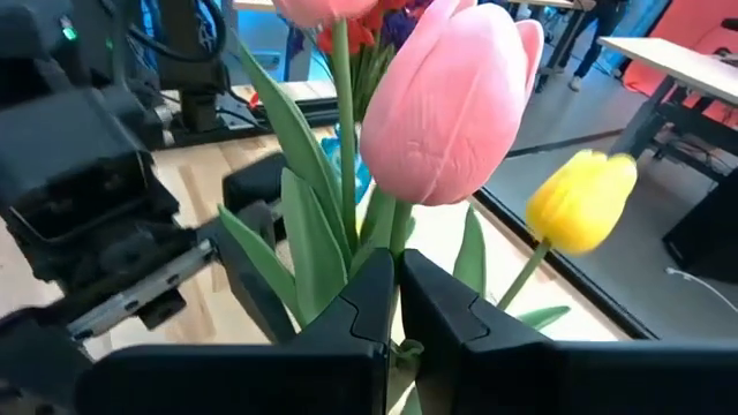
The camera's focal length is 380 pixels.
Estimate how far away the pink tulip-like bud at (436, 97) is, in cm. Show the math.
Actual size: about 3.7 cm
Edges: (384, 75), (516, 131)
Size in pixels = sqrt((516 - 384)^2 + (131 - 75)^2) = 143 px
Distance = focal length * actual size / size in pixels = 380 * 3.7 / 143 = 9.8 cm
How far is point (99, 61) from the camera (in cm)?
24.2
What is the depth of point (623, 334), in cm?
48.0
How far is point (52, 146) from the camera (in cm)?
12.7
